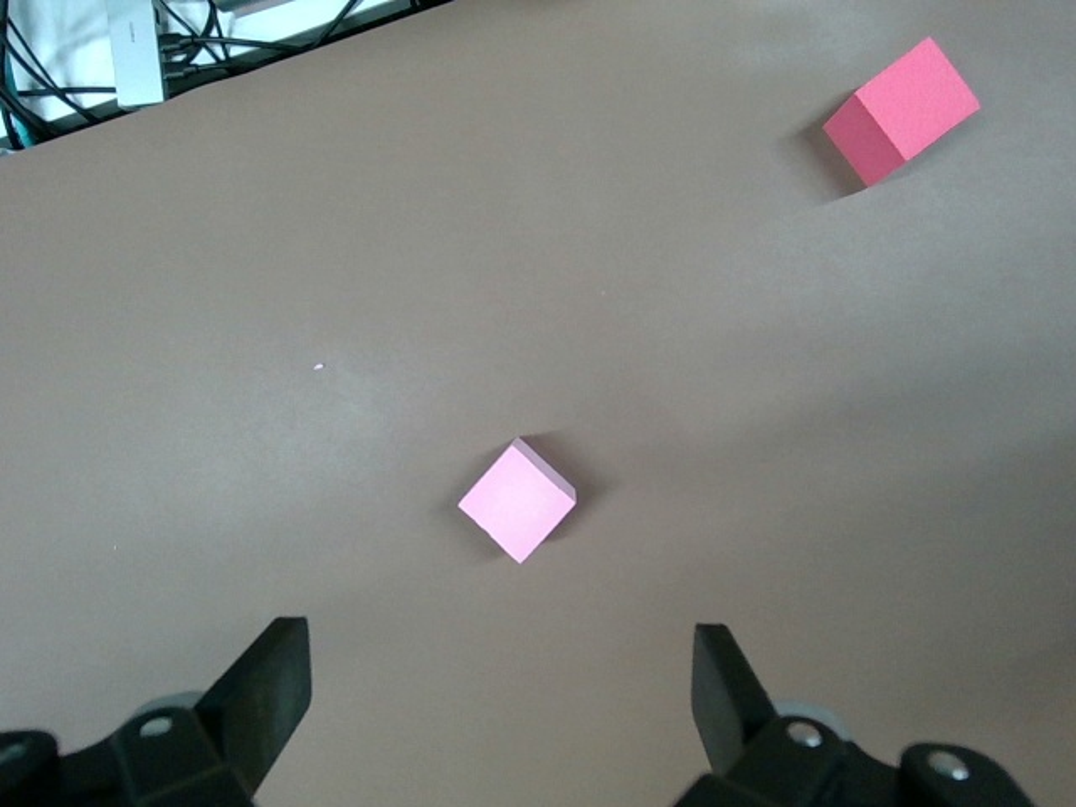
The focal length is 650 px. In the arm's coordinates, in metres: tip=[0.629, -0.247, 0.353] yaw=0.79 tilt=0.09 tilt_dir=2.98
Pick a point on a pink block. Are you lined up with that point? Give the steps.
Pink block: pixel (522, 496)
Going straight down, the gripper lands at: (552, 492)
Error right in the picture ≈ -0.021 m
Error up in the picture ≈ -0.003 m
Picture right, in the arm's axes = (cos(yaw), sin(yaw)) = (cos(0.79), sin(0.79)) = (0.704, 0.710)
Picture up, in the arm's axes = (-sin(yaw), cos(yaw)) = (-0.710, 0.704)
Move = error right × picture right + error up × picture up = -0.021 × (0.704, 0.710) + (-0.003) × (-0.710, 0.704) = (-0.013, -0.017) m
New position = tip + move = (0.629, -0.247) + (-0.013, -0.017) = (0.616, -0.264) m
Length of the move = √((-0.013)² + (-0.017)²) = 0.021 m
Lined up (within 0.02 m)? 0.021 ≥ 0.02, so no
